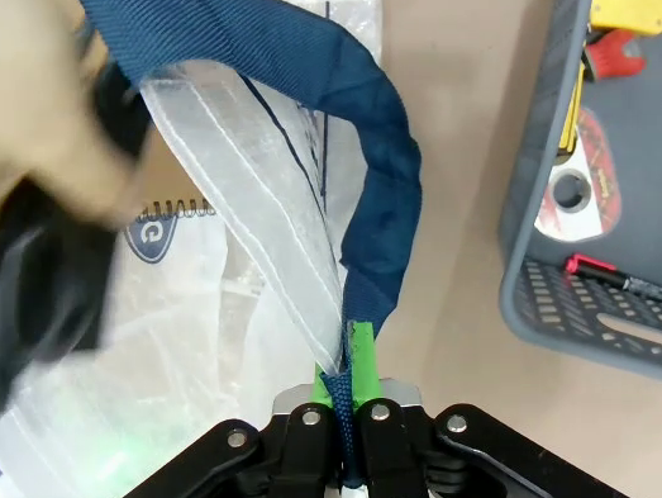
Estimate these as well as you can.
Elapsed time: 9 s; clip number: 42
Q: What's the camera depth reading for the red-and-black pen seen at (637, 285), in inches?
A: Estimated at 11.7 inches.
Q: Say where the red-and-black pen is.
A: The red-and-black pen is in the grey basket on the right.
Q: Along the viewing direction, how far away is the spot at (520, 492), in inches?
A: Depth: 3.1 inches.
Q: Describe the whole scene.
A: A black gripper with bright green tips holds a dark blue woven strap attached to a translucent white bag. A blurry black and tan shape is at the left, near a spiral-bound item with a blue badge. On the right, a grey basket holds a pen and other small items on a beige surface.
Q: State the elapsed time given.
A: The elapsed time is 9 s.
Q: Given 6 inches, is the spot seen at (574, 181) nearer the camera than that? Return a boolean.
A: False
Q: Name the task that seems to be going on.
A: Gripping a bag by its blue strap
